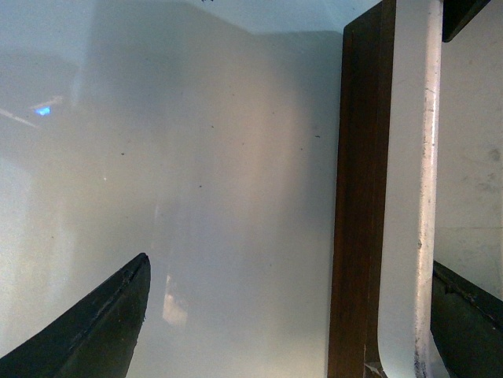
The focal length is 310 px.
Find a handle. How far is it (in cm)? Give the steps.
Location: (409, 198)
Opposite edges: (387, 188), (435, 189)
Size in the image = sqrt((435 - 387)**2 + (189 - 188)**2) = 48 px
Physical size ~ 1.3 cm
Depth = focal length * physical size / size in the image = 310 * 1.3 / 48 = 8.4 cm
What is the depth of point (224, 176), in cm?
23.8
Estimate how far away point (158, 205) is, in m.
0.213
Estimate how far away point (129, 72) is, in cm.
21.0
